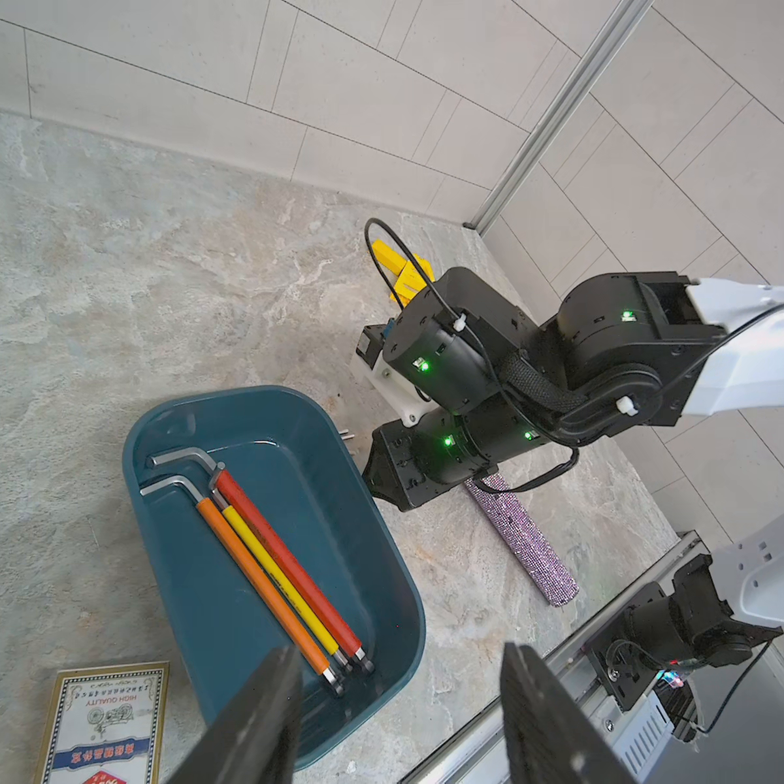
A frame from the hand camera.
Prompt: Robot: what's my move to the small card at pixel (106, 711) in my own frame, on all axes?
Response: left: 0.169 m, down: 0.166 m, forward: 0.085 m

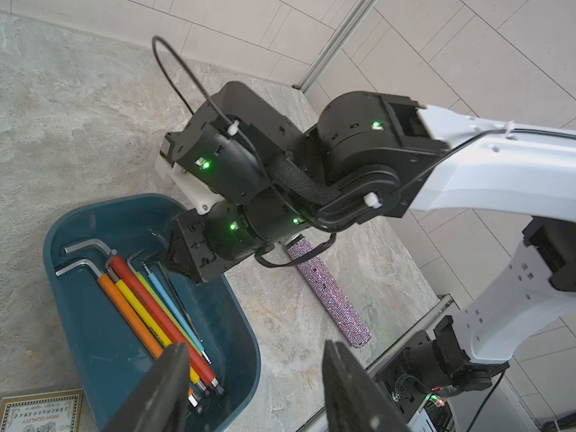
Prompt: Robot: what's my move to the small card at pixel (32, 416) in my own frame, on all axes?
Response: left: 0.181 m, down: 0.178 m, forward: 0.071 m

